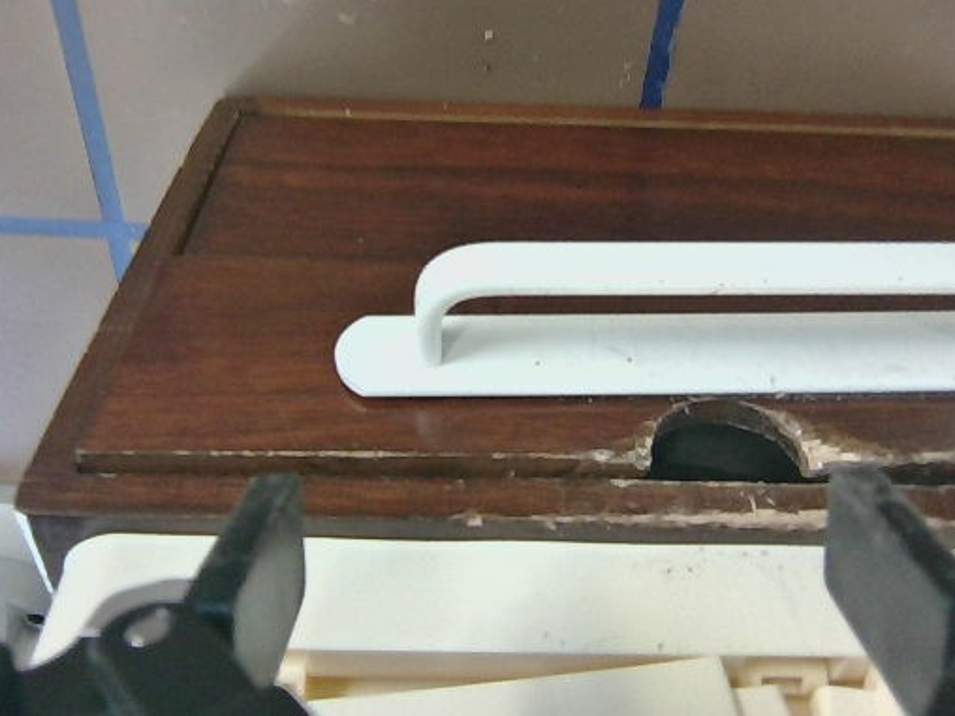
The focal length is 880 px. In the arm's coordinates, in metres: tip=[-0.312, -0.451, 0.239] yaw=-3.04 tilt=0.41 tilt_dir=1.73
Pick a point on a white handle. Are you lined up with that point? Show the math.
White handle: pixel (484, 269)
Going straight down, the gripper lands at: (543, 242)
Offset right in the image ≈ -0.014 m
Offset up in the image ≈ -0.004 m
Image right, in the arm's axes = (cos(yaw), sin(yaw)) = (cos(-3.04), sin(-3.04)) = (-0.995, -0.101)
Image up, in the arm's axes = (-sin(yaw), cos(yaw)) = (0.101, -0.995)
Move = offset right × image right + offset up × image up = -0.014 × (-0.995, -0.101) + (-0.004) × (0.101, -0.995) = (0.014, 0.005) m
Target = tip + move = (-0.312, -0.451) + (0.014, 0.005) = (-0.298, -0.446) m
Distance to move = √(0.014² + 0.005²) = 0.015 m
Lined up (within 0.02 m)? 0.015 < 0.02, so yes
